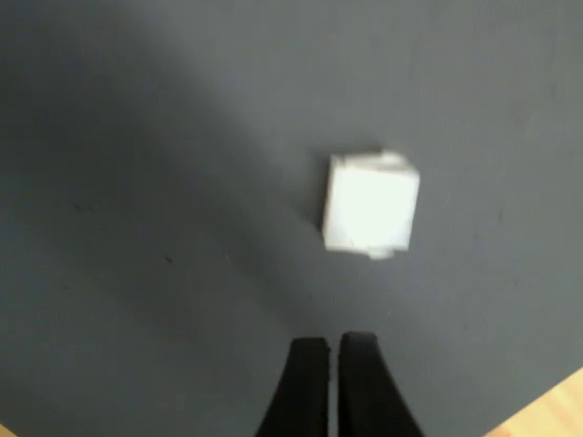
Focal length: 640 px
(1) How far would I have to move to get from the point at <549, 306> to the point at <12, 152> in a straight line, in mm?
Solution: 171
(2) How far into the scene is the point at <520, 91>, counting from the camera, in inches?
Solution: 7.3
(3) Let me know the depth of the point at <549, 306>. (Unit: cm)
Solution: 21.0
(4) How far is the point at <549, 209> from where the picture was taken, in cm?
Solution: 19.8
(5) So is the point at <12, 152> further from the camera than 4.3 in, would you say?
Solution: Yes.
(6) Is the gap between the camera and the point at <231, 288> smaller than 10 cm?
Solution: No.
